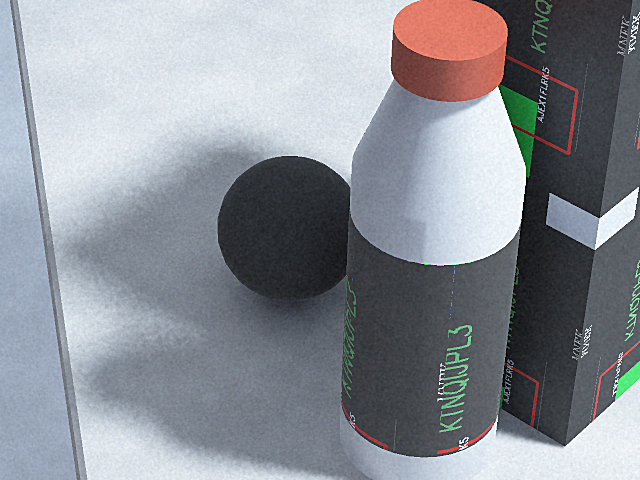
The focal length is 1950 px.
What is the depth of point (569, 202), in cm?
54.9
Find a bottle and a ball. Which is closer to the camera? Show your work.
Bottle: at (432, 251), depth ≈ 52.7 cm
Ball: at (286, 228), depth ≈ 62.0 cm
Depths: 52.7 < 62.0
Answer: bottle
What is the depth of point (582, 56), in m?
0.519
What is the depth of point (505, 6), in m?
0.529
